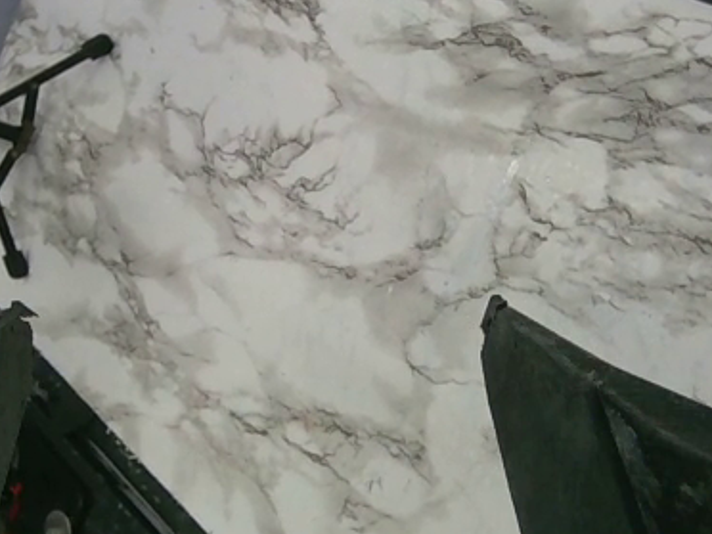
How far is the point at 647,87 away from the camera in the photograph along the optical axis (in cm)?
32.0

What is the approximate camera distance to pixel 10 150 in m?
0.569

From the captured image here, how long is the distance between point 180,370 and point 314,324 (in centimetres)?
10.6

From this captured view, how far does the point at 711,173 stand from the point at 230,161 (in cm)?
26.5

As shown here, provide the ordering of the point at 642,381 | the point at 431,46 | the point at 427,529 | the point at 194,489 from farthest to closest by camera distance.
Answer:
the point at 194,489, the point at 431,46, the point at 427,529, the point at 642,381

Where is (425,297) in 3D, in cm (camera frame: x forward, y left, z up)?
(36.7, -3.3, -1.4)

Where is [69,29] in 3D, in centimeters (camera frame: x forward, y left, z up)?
(58.6, 23.4, 19.4)

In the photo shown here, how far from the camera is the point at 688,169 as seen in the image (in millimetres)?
307

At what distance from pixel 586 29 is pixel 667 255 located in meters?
0.107

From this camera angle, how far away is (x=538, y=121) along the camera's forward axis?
34.5 centimetres

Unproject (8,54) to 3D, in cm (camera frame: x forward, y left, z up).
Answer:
(63.9, 31.2, 19.0)

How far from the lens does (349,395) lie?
384mm

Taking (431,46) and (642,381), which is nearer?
(642,381)

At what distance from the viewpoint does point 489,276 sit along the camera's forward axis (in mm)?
350

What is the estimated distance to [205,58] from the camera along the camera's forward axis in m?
0.484

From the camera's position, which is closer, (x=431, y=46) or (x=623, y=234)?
(x=623, y=234)

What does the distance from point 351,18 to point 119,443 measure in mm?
303

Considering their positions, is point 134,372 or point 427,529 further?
point 134,372

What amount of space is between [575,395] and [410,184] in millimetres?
279

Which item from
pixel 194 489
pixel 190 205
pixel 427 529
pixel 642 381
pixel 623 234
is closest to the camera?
pixel 642 381

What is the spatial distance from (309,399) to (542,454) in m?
0.286

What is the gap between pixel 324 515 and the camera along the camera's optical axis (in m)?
0.383

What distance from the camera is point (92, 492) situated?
49.1 cm
